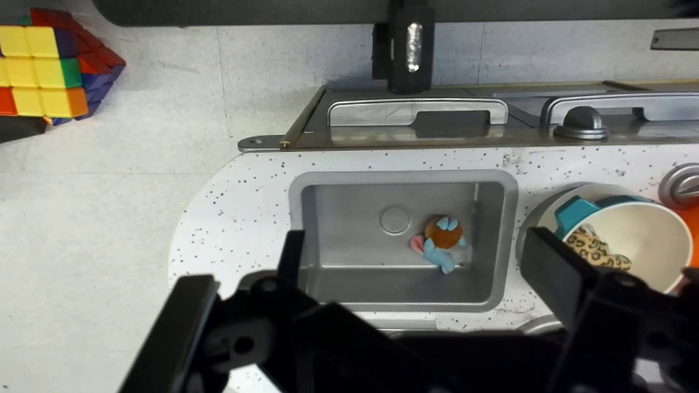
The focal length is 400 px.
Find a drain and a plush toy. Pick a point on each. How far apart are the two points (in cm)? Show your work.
Drain: pixel (394, 219), depth ~ 53.7 cm
Plush toy: pixel (433, 246), depth ~ 53.9 cm
Difference in the image plane ~ 6.4 cm
Depth difference = 53.9 - 53.7 = 0.2 cm
Total distance = sqrt(difference in the image plane**2 + depth difference**2) = sqrt(6.4**2 + 0.2**2) = 6.4 cm
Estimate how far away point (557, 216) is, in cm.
41.3
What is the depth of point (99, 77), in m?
0.966
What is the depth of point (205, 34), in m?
1.010
